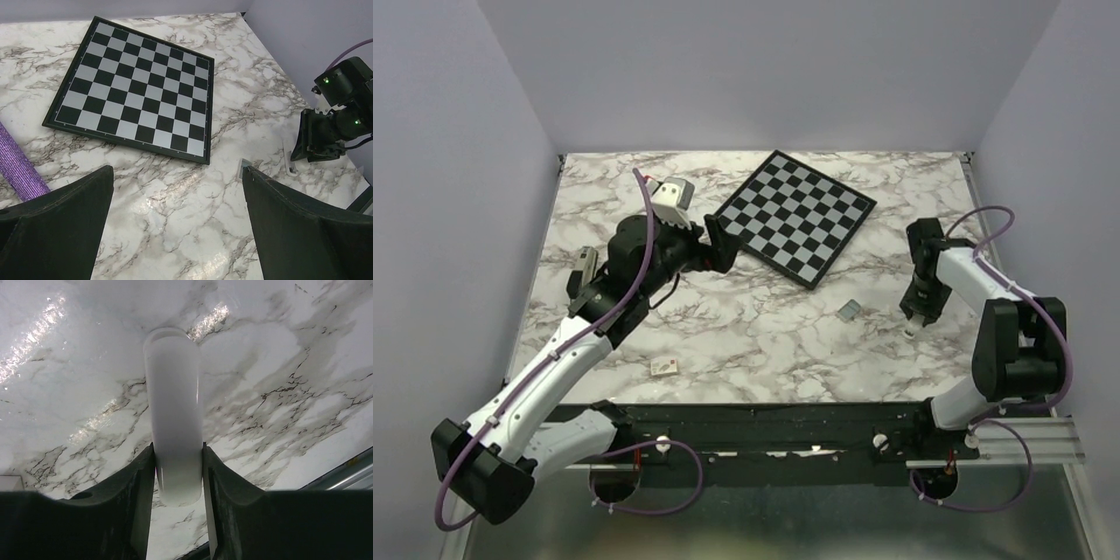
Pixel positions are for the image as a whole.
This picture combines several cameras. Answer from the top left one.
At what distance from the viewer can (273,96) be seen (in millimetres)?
671

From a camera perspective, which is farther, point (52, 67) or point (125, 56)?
point (125, 56)

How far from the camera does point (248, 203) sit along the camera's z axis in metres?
0.135

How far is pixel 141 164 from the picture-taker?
0.441m

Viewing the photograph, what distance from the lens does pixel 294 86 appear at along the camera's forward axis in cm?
73.2

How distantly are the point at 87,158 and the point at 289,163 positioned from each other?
47.0 cm

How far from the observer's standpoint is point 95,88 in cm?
45.6

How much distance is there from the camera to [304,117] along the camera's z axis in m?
0.481

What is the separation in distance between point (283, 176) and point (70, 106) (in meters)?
0.489

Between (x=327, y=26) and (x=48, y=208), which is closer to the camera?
(x=48, y=208)

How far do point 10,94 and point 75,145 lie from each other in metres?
0.153

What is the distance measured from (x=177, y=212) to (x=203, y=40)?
50.8cm

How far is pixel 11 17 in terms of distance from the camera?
1.558 feet

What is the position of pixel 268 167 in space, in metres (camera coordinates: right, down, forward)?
(0.193, 0.058, 0.547)

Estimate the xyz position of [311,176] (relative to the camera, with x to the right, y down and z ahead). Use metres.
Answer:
(0.317, 0.088, 0.582)

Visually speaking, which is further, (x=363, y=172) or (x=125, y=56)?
(x=363, y=172)

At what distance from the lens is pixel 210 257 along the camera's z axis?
0.410 metres
